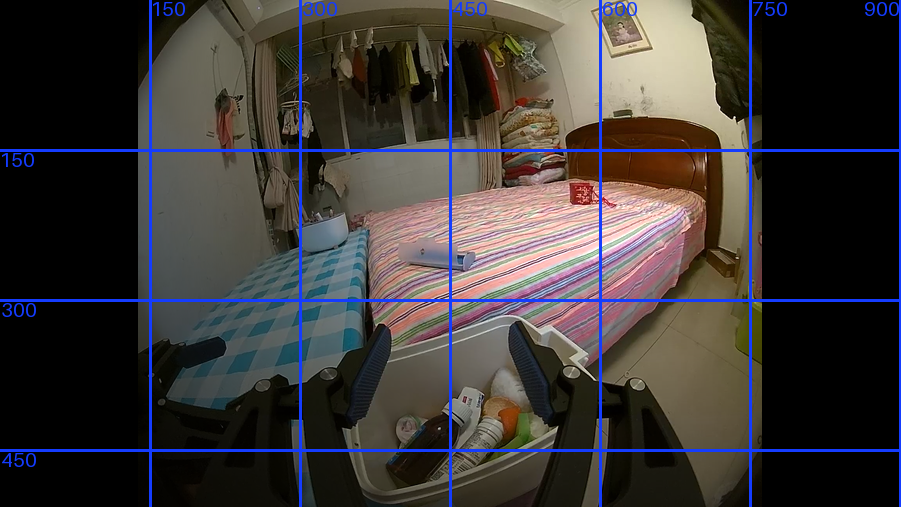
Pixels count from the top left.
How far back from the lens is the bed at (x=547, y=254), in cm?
46.5 cm

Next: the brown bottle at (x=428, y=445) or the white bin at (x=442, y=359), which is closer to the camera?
the brown bottle

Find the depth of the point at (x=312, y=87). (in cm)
183.4 cm

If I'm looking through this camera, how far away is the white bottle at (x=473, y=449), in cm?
18.8 cm

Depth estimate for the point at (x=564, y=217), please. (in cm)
71.3 cm

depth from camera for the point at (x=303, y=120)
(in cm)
143.1 cm

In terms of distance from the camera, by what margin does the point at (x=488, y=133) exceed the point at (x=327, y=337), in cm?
231.6 cm

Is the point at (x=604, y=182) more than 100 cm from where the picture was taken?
yep

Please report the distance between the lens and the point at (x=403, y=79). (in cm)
178.6 cm

